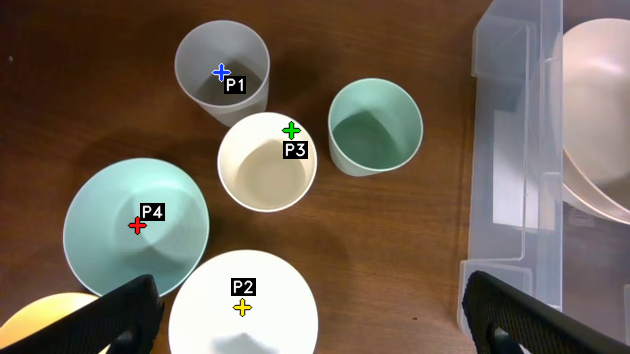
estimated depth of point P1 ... 0.315 m
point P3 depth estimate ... 0.267 m
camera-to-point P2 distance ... 0.297 m
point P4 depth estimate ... 0.310 m
